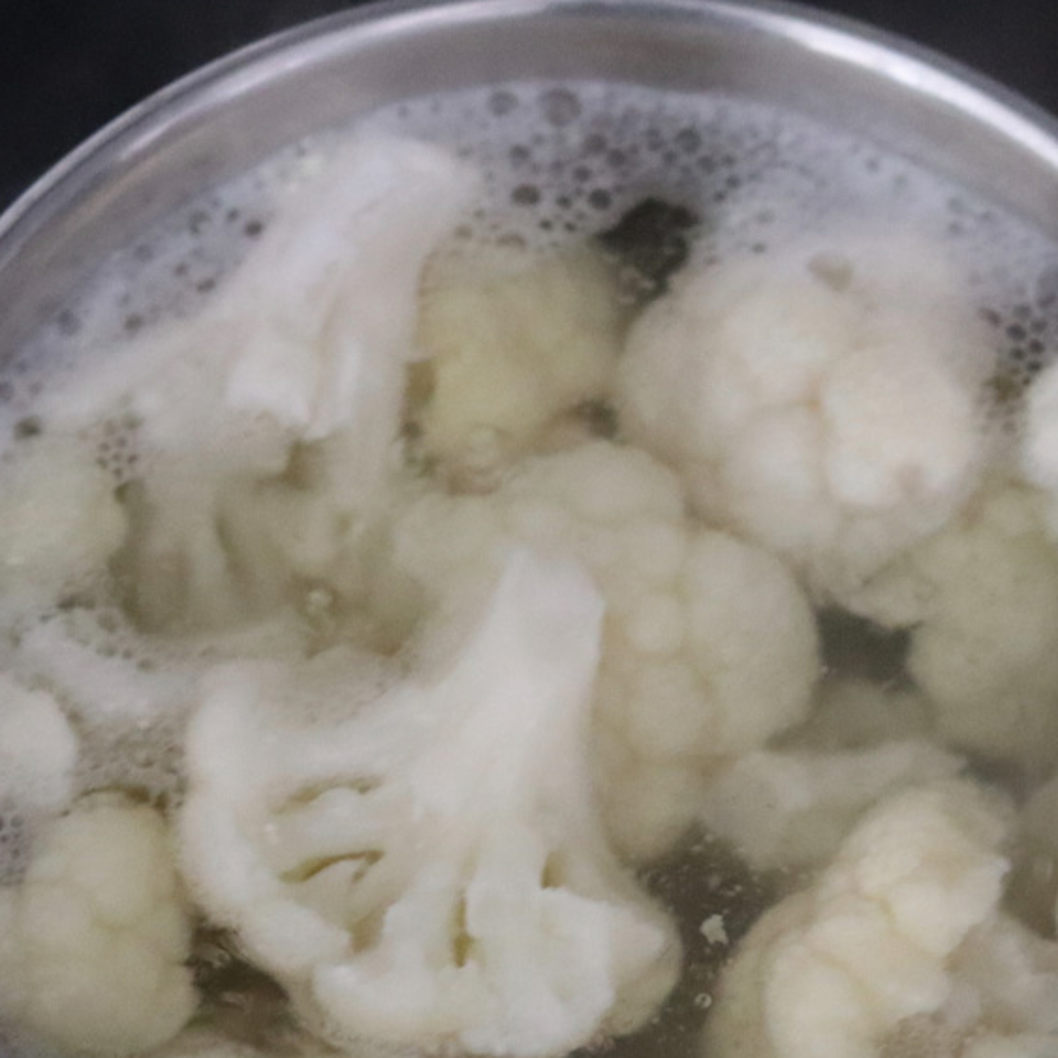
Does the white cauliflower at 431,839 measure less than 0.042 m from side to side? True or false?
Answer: False.
